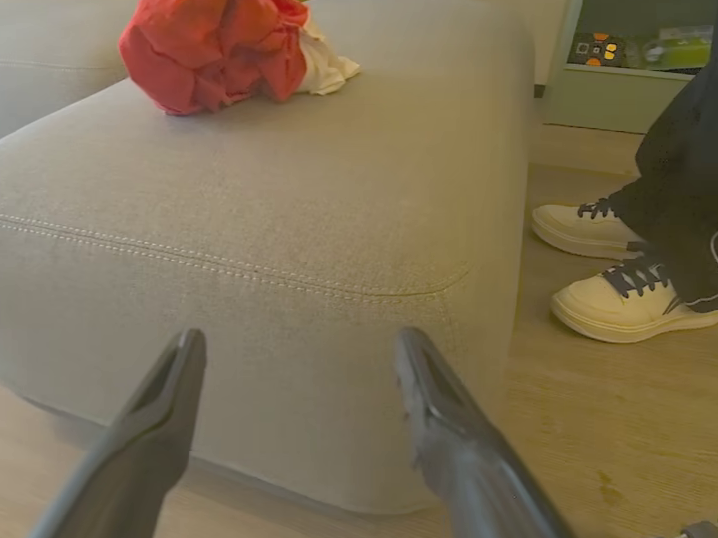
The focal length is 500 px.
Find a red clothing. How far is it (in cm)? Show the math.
Position in the image: (208, 45)
Endpoints: (120, 40), (298, 40)
Apparent span = 298 - 120 = 178 px
Actual span ~ 15.7 cm
Distance from the camera = focal length * actual span / apparent span = 500 * 15.7 / 178 = 44.1 cm
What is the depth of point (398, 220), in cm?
35.7
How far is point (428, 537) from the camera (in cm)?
52.6
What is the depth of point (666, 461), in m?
0.592
